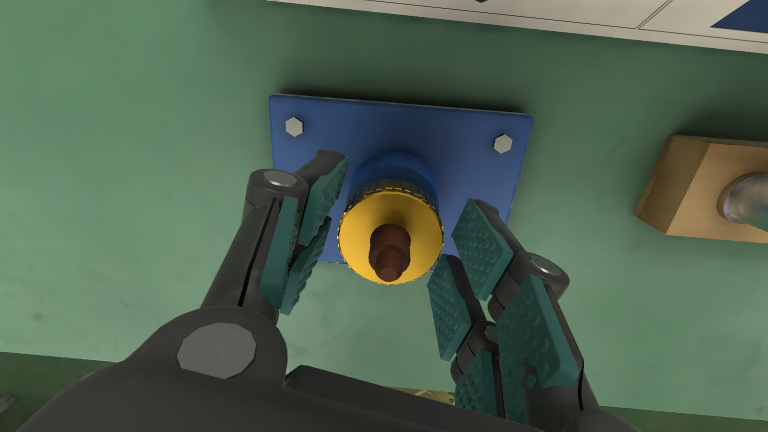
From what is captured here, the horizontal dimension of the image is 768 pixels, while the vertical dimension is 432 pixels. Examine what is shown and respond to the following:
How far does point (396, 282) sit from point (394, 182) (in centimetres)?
4.4

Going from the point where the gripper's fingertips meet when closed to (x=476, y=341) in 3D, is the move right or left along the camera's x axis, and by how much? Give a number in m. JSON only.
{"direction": "right", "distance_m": 0.028}

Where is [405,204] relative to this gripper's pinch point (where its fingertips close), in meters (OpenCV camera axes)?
(0.006, -0.016, -0.007)

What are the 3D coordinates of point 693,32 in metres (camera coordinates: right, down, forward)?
(0.142, -0.084, 0.142)

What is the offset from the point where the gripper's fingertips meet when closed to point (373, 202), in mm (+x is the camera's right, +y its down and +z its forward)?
(-7, -17, -7)

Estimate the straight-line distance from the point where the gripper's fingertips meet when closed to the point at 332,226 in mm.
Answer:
70

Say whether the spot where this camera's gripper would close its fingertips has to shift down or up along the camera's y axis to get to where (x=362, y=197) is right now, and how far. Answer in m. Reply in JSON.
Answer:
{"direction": "up", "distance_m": 0.019}

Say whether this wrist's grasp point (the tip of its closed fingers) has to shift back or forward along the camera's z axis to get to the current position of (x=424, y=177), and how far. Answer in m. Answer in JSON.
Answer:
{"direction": "forward", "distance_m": 0.023}

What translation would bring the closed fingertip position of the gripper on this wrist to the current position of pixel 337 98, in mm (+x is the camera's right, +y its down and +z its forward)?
(-28, -75, 39)

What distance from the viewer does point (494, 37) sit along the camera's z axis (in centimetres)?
15.7

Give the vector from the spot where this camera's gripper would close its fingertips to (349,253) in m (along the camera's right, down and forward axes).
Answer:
(-0.018, 0.005, 0.003)

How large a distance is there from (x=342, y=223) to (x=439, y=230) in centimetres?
4.0

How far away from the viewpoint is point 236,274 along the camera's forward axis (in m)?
0.054

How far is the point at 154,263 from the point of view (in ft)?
0.732

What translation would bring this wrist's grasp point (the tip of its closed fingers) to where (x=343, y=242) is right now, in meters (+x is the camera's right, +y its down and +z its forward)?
(-0.020, 0.000, 0.001)

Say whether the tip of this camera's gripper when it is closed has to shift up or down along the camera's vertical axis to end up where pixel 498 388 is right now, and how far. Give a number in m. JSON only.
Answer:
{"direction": "down", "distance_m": 0.036}

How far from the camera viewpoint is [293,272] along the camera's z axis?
0.102 metres

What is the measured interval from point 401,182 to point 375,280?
4.5cm

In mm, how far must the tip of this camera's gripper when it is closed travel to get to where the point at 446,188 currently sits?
64

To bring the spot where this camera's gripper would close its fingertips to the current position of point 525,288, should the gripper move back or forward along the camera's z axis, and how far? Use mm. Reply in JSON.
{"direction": "back", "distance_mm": 45}
